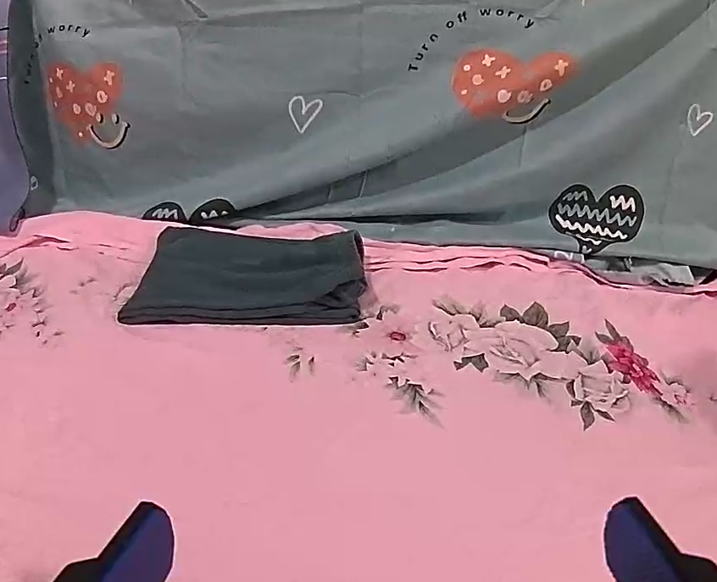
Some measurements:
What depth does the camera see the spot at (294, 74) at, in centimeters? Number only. 63.3
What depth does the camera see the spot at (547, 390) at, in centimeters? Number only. 43.8
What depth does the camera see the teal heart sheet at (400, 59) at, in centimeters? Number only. 62.0
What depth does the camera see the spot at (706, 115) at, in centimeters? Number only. 61.7
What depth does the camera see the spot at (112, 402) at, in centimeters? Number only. 39.5
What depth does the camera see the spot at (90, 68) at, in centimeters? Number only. 62.6
